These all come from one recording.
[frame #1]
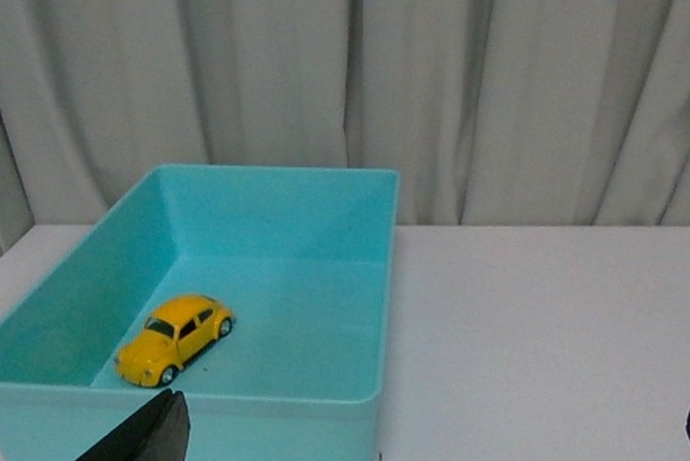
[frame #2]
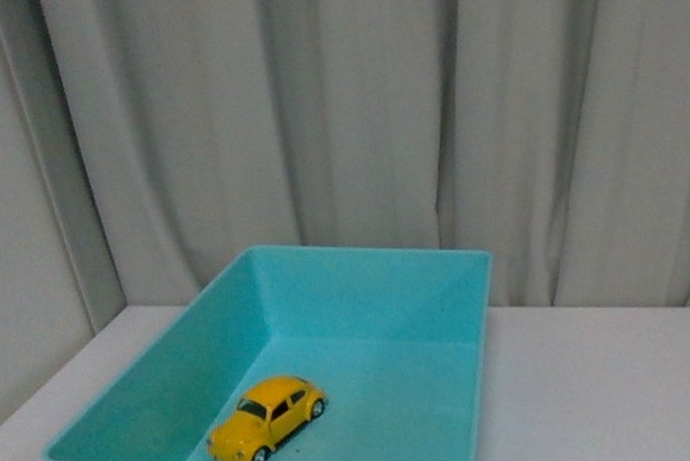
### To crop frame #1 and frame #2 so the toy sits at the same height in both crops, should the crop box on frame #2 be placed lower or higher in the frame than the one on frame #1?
Lower.

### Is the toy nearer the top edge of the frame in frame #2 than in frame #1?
No.

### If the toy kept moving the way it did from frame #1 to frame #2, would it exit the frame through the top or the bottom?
The bottom.

